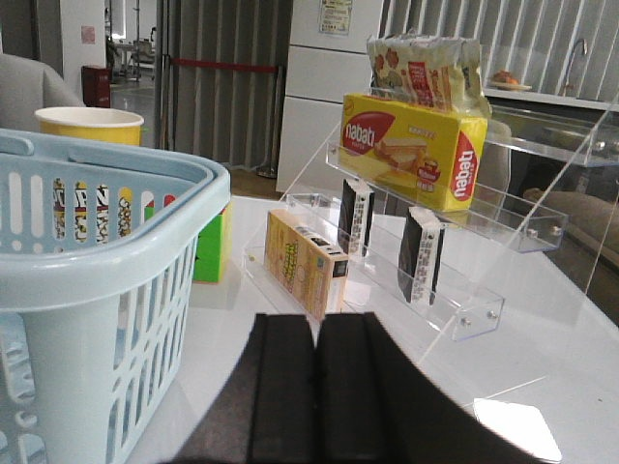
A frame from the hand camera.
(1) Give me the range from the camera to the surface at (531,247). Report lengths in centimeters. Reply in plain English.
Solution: It's about 39.3 centimeters away.
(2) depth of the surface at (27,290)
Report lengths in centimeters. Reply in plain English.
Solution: About 18.7 centimeters.
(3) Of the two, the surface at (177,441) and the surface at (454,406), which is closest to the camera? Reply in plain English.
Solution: The surface at (454,406) is in front.
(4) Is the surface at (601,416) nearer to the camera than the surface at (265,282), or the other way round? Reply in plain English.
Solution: It's the surface at (601,416).
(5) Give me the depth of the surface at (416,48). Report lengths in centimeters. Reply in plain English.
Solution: 51.9 centimeters, roughly.
